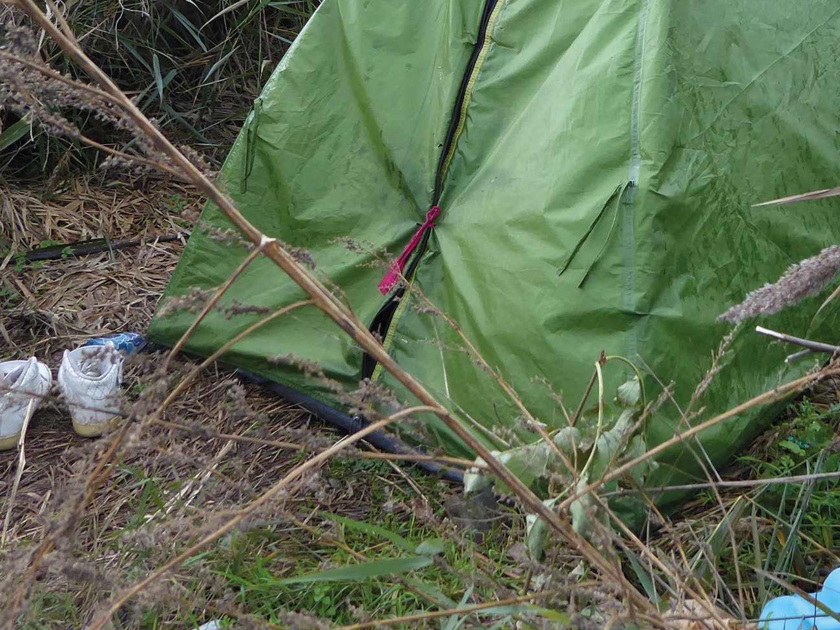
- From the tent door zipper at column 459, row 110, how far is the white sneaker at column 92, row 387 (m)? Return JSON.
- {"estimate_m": 0.88}
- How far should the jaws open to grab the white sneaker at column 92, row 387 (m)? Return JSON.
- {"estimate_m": 0.11}
